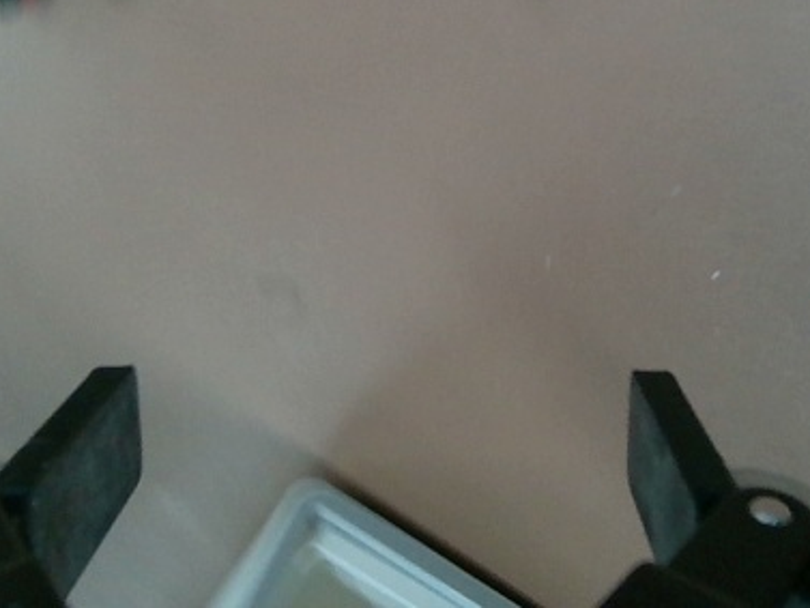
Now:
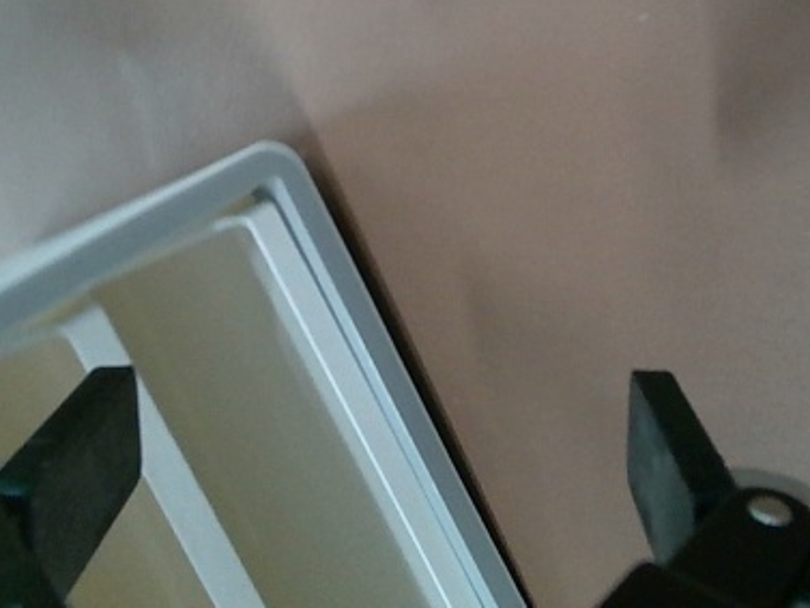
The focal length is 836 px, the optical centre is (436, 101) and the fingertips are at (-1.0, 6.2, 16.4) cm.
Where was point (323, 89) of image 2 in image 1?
[308, 427]
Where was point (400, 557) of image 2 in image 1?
out of view
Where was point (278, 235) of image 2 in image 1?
[341, 544]
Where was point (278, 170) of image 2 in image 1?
[313, 497]
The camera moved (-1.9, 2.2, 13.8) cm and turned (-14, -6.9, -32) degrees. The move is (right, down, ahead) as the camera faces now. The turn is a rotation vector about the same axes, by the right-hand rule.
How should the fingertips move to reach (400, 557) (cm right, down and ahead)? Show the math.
Match in image 1: out of view, so can't triangulate
Estimated depth: about 29.5 cm
Right of the camera: about -1.3 cm
Down from the camera: about 16.3 cm
Offset = (right, down, depth) - fingertips = (-1.3, 16.3, 29.5) - (-1.0, 6.2, 16.4) = (-0.3, 10.1, 13.1) cm
Is that point where the fingertips would close? no
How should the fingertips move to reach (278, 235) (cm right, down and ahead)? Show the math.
Match in image 1: (341, 544)
Lens distortion: small, but the point shifts too little to triangulate reliably
Estimated depth: about 28.7 cm
Right of the camera = (x - centre x) * depth / focal length = (278 - 436) * 28.7 / 836 = -5.4 cm
Down from the camera = (y - centre y) * depth / focal length = (235 - 101) * 28.7 / 836 = 4.6 cm
Offset = (right, down, depth) - fingertips = (-5.4, 4.6, 28.7) - (-1.0, 6.2, 16.4) = (-4.4, -1.6, 12.3) cm
Is that point where the fingertips would close? no
